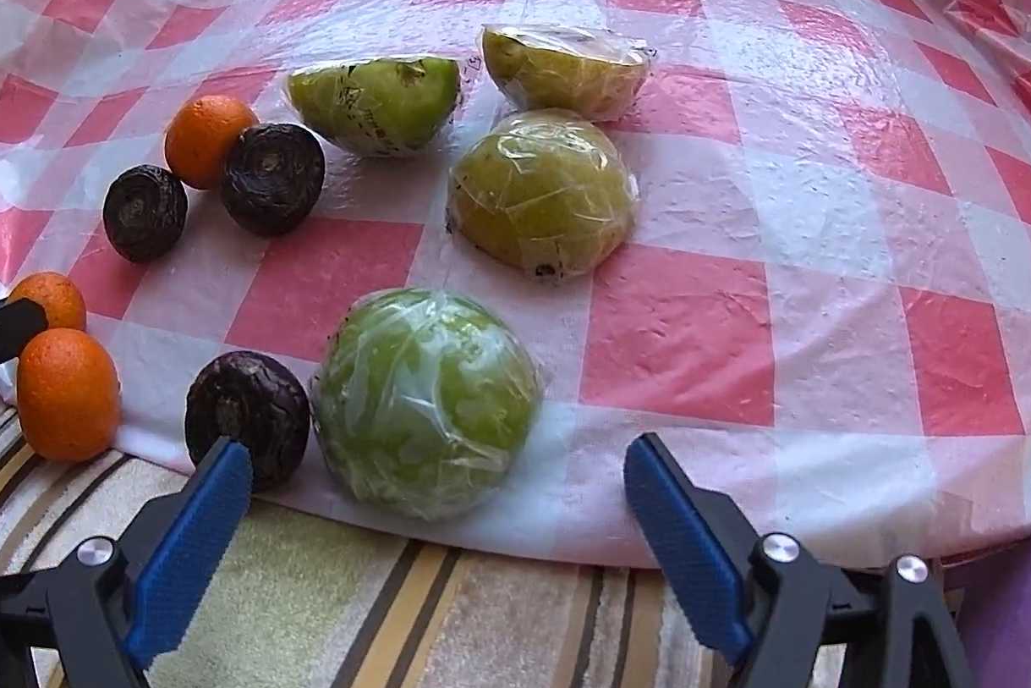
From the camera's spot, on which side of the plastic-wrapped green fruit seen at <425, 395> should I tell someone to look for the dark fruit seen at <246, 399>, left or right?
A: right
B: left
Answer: B: left
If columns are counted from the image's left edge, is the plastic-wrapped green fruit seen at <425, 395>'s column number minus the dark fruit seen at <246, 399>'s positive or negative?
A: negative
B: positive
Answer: B: positive
